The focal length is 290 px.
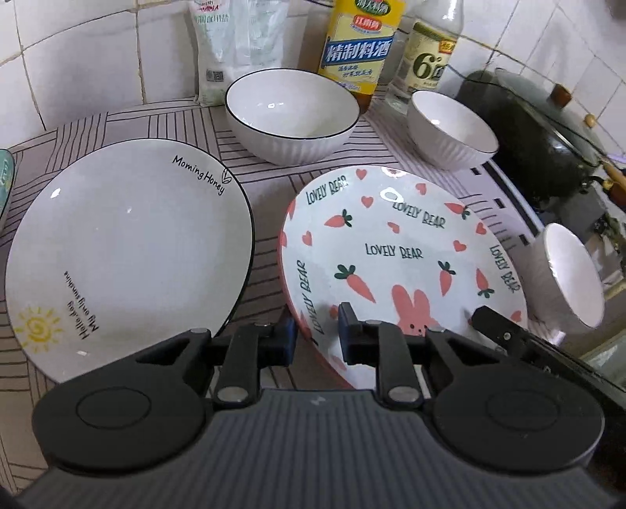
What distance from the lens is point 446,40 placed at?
0.266m

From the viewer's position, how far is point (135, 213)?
0.627ft

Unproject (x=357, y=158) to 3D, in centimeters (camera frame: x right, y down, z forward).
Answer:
(3.9, -8.5, 28.5)

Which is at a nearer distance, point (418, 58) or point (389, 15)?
point (389, 15)

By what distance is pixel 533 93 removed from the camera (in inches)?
12.88

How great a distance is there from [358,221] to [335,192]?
26 mm

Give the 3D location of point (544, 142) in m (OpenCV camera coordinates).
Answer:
(0.314, -0.141, 0.301)

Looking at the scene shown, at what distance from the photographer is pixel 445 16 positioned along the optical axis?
0.817ft

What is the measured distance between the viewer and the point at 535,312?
20.7cm

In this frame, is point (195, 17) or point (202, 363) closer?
point (202, 363)

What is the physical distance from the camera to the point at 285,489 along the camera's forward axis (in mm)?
36

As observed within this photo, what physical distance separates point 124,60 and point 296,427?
357 millimetres

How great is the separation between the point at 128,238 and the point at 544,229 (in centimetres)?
34.1

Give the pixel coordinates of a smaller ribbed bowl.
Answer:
(450, 129)

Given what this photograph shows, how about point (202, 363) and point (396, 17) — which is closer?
point (202, 363)

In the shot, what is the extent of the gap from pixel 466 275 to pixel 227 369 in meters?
0.189

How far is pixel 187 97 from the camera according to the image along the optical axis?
29.4 cm

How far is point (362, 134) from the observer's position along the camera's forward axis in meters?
0.314
